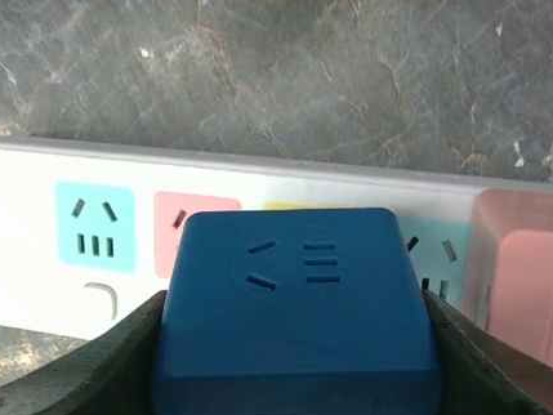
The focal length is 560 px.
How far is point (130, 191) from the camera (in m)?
0.207
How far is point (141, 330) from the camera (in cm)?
11.2
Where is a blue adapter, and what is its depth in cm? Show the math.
Location: (297, 375)
Edge pixels: (152, 373), (439, 365)
Span in pixels = √((439 − 152)² + (373 − 365)²) = 287 px
Real span ≈ 5.6 cm
Distance = focal length × real span ÷ span in pixels = 560 × 5.6 ÷ 287 = 10.9 cm
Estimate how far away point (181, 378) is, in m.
0.106
